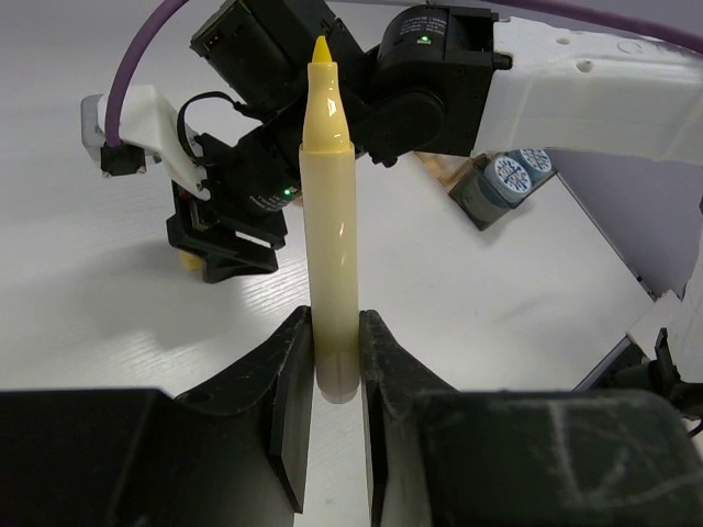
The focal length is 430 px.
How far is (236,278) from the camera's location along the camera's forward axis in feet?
1.33

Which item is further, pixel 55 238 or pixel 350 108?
pixel 55 238

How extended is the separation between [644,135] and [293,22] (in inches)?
7.84

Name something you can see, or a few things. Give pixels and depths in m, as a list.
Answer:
- stubby yellow pen (330, 187): 0.105 m

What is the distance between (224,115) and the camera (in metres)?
0.49

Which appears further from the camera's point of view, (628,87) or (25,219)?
(25,219)

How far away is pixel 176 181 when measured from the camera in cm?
26.6

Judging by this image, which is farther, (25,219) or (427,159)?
(427,159)

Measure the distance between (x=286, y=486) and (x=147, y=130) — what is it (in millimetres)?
234

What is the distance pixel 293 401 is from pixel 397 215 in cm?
47.6

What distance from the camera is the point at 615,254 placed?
0.72 metres

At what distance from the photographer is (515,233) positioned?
623mm

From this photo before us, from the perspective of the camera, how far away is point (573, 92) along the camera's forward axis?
0.22 metres

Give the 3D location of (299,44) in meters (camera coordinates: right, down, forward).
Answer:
(-0.029, -0.120, 0.227)

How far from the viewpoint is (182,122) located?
0.884ft

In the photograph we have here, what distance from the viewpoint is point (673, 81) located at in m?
0.21

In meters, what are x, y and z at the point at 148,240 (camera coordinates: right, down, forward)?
(-0.185, -0.026, 0.384)

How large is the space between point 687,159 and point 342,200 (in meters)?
0.24
